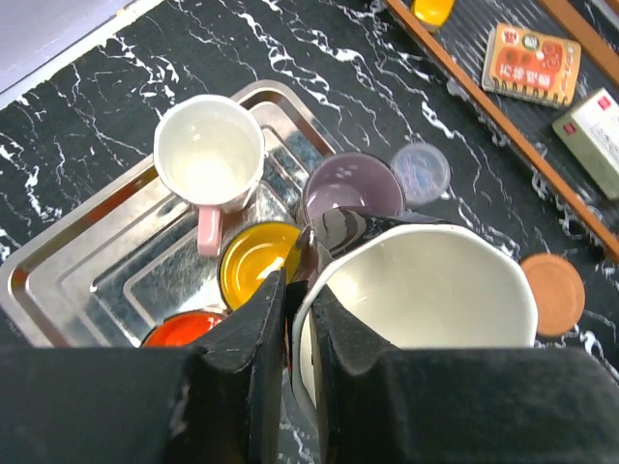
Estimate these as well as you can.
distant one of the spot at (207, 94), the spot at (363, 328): spot at (207, 94)
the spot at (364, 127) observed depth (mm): 424
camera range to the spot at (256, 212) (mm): 394
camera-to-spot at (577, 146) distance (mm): 431
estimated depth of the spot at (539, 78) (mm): 440
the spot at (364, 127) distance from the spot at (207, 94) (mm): 174
